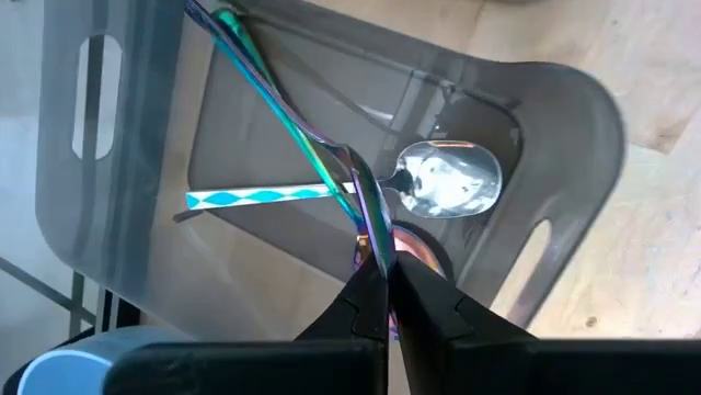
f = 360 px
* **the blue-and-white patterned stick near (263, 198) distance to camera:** 0.19 m
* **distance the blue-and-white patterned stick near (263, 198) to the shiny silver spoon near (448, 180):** 0.10 m
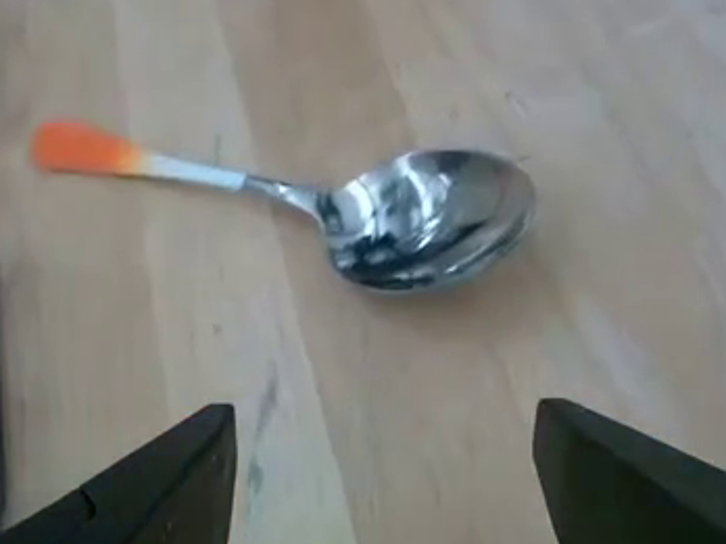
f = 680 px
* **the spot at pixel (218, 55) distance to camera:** 0.24 m
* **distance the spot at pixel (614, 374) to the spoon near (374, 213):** 0.07 m
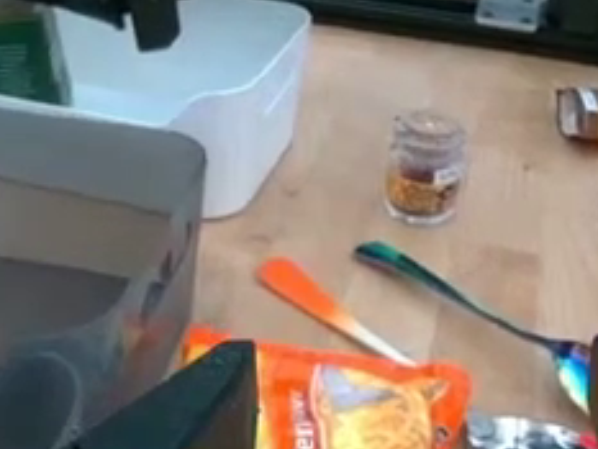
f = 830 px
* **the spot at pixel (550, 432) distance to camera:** 0.32 m
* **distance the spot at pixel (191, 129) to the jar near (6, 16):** 0.12 m
